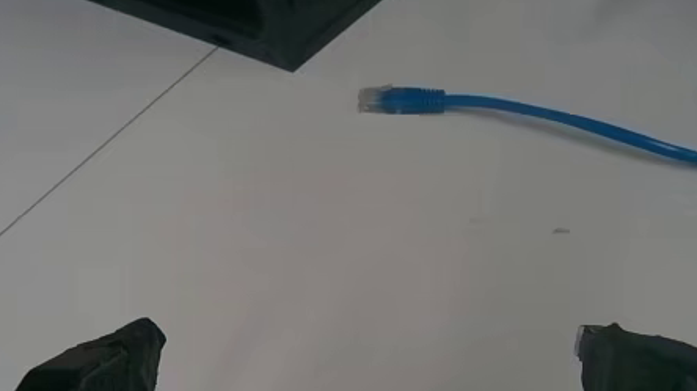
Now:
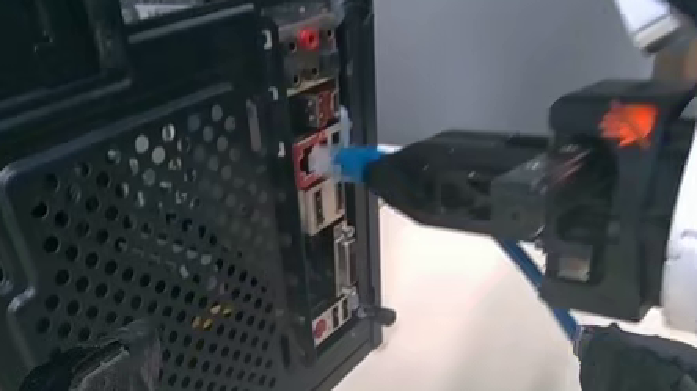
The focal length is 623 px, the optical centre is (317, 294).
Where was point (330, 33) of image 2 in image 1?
out of view
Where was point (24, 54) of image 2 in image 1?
out of view
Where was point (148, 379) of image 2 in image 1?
on the gripper
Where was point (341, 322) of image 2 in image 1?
out of view
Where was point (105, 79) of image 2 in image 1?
out of view
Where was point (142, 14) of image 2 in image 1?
out of view
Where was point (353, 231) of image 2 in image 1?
out of view
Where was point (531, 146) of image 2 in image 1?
out of view
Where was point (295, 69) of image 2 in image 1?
out of view
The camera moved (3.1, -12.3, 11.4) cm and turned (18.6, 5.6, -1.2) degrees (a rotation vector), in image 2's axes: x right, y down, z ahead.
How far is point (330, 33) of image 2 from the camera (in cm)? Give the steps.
In image 1: out of view, so can't triangulate
Depth by eye ~ 24.2 cm
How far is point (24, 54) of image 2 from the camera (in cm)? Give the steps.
In image 1: out of view, so can't triangulate
Depth by eye ~ 15.3 cm
